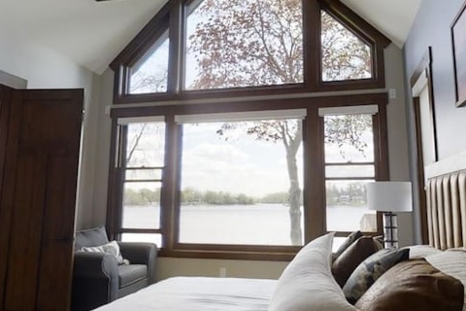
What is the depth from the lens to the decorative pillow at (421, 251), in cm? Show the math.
Edges: (409, 252), (441, 250)
Actual span across the line of sight ≈ 16.8 cm
Span in the image = √((441 - 409)² + (252 - 250)²) = 32 px
Focal length ≈ 490 px
Distance from the camera = focal length × actual span / span in the image = 490 × 16.8 / 32 = 257.2 cm
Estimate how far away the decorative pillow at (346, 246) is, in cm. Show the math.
Edges: (332, 259), (361, 232)
Actual span across the line of sight ≈ 23.9 cm
Span in the image = √((361 - 332)² + (259 - 232)²) = 40 px
Distance from the camera = focal length × actual span / span in the image = 490 × 23.9 / 40 = 292.8 cm
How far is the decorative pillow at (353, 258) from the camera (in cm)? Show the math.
Edges: (373, 238), (334, 278)
Actual span across the line of sight ≈ 29.6 cm
Span in the image = √((373 - 334)² + (278 - 238)²) = 56 px
Distance from the camera = focal length × actual span / span in the image = 490 × 29.6 / 56 = 259.0 cm
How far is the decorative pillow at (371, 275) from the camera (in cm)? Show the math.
Edges: (345, 298), (406, 247)
Actual span across the line of sight ≈ 32.4 cm
Span in the image = √((406 - 345)² + (298 - 247)²) = 80 px
Distance from the camera = focal length × actual span / span in the image = 490 × 32.4 / 80 = 198.4 cm
